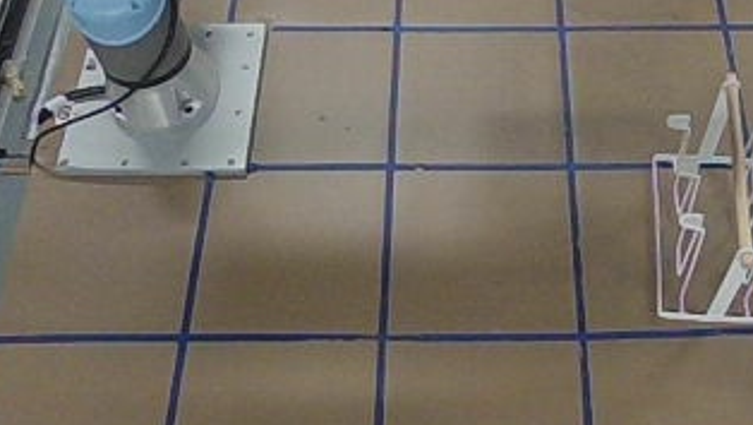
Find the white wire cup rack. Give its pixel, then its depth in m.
(713, 243), 1.118 m
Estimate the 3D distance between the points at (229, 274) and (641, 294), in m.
0.513
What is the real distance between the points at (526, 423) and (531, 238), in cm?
23.6
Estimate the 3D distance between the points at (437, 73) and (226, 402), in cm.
53.2
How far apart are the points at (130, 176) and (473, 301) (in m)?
0.489
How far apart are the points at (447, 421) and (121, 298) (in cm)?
43.1
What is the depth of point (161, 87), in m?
1.137
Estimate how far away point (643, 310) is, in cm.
107.4
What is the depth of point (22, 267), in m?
1.112
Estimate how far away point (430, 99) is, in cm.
123.5
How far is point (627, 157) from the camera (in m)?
1.184
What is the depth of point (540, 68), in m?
1.259
